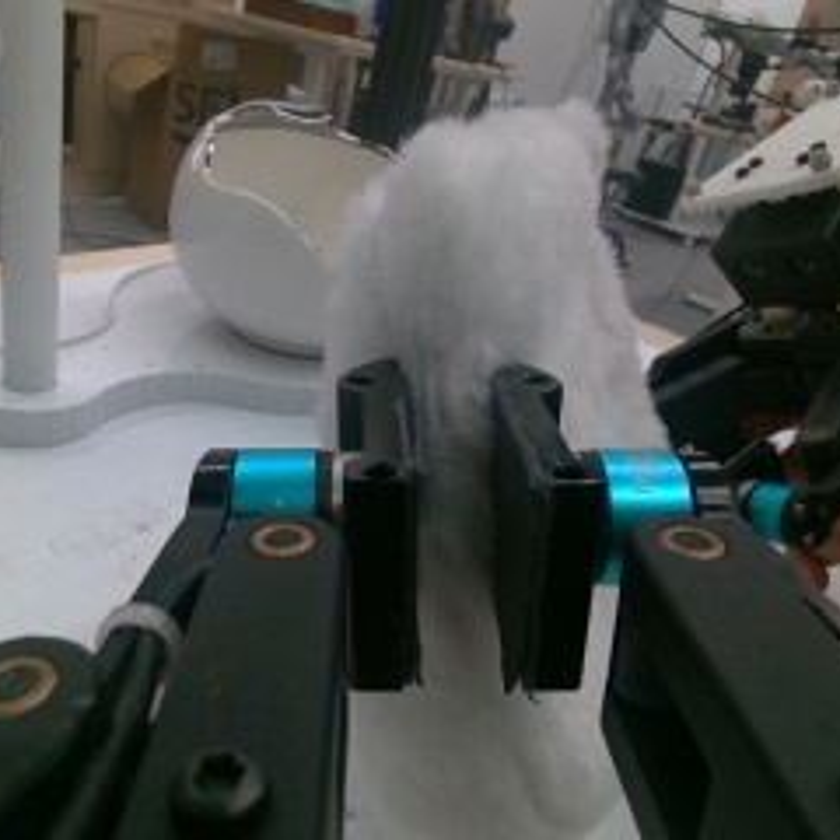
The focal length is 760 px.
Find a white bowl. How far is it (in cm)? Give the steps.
Location: (274, 169)
Edge pixels: (228, 322), (304, 107)
Apparent size = √((304 - 228)² + (322 - 107)²) = 228 px
Physical size ≈ 10.9 cm
Depth = focal length · physical size / apparent size = 760 · 10.9 / 228 = 36.3 cm
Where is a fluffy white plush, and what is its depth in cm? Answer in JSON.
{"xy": [470, 264], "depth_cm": 11.2}
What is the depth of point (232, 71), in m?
2.41
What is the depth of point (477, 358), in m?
0.11
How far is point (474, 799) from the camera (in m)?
0.12
